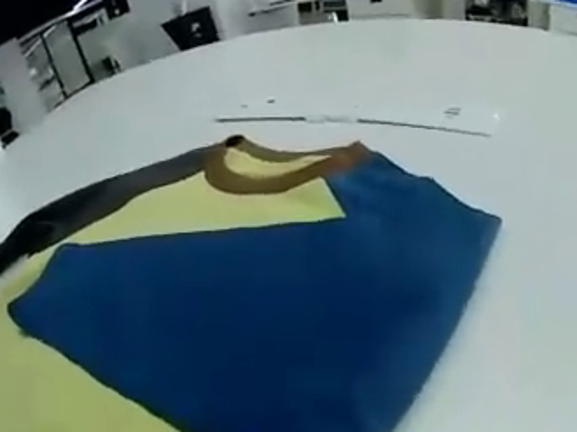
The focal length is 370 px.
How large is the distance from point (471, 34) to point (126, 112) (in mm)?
660

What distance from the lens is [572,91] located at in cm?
31.2

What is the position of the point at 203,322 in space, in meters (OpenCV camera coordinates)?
(-0.042, 0.050, 0.170)

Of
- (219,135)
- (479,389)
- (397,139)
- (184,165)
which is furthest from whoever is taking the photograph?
(219,135)

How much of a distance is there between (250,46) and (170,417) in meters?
0.86

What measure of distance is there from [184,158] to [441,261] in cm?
27.0

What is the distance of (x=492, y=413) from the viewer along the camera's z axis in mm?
104

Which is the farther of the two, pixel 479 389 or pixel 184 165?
pixel 184 165

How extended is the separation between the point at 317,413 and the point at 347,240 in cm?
9.4

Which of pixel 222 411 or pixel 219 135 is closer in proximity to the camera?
pixel 222 411

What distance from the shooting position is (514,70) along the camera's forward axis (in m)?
0.38

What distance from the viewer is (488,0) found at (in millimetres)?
3547

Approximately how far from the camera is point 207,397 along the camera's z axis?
0.452 feet

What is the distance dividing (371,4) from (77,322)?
2269 mm

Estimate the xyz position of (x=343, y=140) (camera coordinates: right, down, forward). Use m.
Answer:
(0.044, -0.063, 0.298)

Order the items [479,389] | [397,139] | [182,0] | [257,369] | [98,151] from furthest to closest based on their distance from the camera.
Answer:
[182,0]
[98,151]
[397,139]
[257,369]
[479,389]

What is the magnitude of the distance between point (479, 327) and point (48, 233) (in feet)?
1.23

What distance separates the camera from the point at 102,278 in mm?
227

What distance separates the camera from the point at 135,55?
118.16 inches

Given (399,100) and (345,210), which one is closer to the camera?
(345,210)

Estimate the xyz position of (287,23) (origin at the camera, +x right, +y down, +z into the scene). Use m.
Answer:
(-0.059, -1.645, 2.834)

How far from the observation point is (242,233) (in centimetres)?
22.0

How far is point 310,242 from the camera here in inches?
7.64
